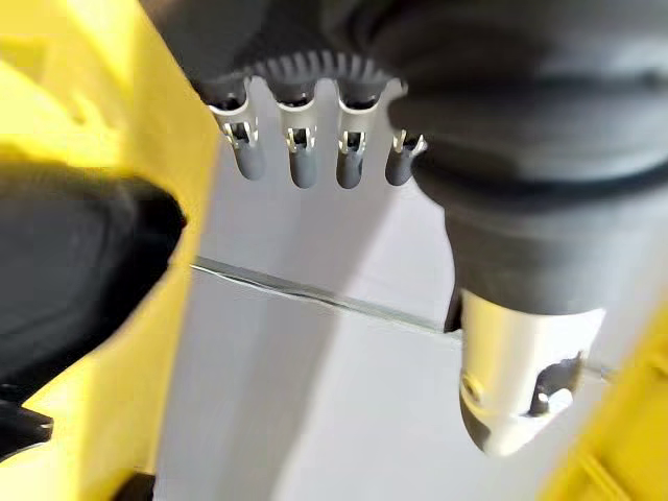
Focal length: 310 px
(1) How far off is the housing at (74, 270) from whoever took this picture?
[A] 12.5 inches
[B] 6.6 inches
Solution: B
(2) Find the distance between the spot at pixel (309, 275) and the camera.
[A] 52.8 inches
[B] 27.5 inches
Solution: B
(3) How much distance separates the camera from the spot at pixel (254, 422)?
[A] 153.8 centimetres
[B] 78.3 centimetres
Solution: B
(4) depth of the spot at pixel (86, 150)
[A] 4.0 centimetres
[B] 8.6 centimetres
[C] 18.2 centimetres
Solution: C
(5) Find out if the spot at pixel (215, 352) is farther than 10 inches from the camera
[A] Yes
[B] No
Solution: A
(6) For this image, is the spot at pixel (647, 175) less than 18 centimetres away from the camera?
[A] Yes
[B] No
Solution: A
